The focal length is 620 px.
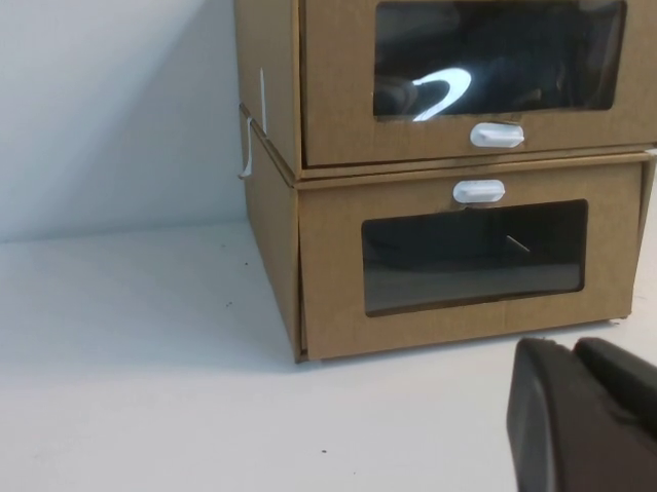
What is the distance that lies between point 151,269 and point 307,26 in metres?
0.294

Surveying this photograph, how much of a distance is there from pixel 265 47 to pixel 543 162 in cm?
21.0

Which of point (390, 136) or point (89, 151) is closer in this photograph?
point (390, 136)

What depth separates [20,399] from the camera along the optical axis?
1.266 ft

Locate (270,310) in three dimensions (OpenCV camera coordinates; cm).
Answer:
(-4.6, 5.2, 49.3)

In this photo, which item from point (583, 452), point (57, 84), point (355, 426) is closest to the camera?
point (583, 452)

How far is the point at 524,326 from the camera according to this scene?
458 millimetres

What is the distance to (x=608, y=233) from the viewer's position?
45.4 cm

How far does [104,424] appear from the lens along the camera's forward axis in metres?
0.364

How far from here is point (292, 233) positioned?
39.7 cm

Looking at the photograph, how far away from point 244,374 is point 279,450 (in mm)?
78

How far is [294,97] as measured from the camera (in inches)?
14.61

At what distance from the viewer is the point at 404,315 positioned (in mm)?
430

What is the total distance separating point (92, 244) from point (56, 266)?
0.054m

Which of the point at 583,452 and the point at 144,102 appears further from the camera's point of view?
the point at 144,102

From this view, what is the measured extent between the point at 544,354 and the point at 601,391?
14 millimetres

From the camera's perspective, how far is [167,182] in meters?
0.660

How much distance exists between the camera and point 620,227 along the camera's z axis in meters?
0.455

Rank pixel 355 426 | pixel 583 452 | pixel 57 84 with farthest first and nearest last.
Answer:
1. pixel 57 84
2. pixel 355 426
3. pixel 583 452

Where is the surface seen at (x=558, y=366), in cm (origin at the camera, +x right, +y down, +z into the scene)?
(3.8, 2.0, 10.3)

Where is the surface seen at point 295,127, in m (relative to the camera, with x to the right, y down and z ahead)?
(-0.020, -0.071, 0.376)

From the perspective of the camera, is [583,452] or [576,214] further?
[576,214]

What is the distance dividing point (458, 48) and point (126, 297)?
321mm
